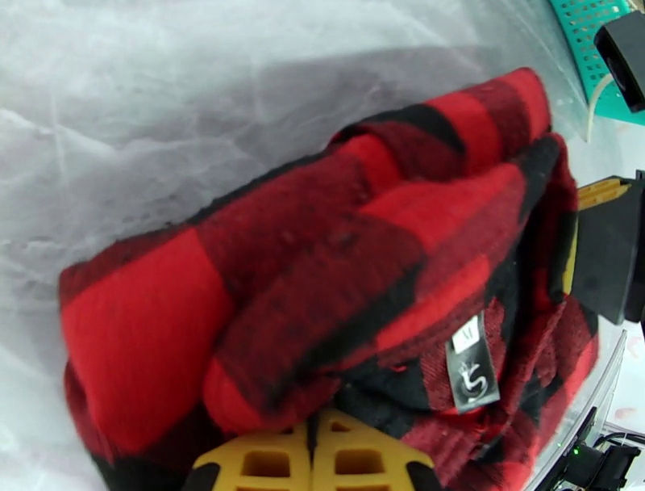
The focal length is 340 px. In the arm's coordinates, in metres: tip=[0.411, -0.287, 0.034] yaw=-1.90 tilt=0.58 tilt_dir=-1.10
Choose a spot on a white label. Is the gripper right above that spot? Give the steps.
White label: pixel (467, 340)
Spot straight below the gripper: (288, 385)
Gap right in the picture ≈ 0.048 m
Gap up in the picture ≈ 0.020 m
Picture right, in the arm's axes = (cos(yaw), sin(yaw)) = (cos(-1.90), sin(-1.90)) = (-0.323, -0.946)
Picture up, in the arm's axes = (-sin(yaw), cos(yaw)) = (0.946, -0.323)
Move = gap right · picture right + gap up · picture up = 0.048 · (-0.323, -0.946) + 0.020 · (0.946, -0.323) = (0.003, -0.052) m
New position = tip + move = (0.411, -0.287) + (0.003, -0.052) = (0.414, -0.339) m
Length of the move = √(0.003² + (-0.052)²) = 0.052 m
Lined up (within 0.02 m)? 0.052 ≥ 0.02, so no
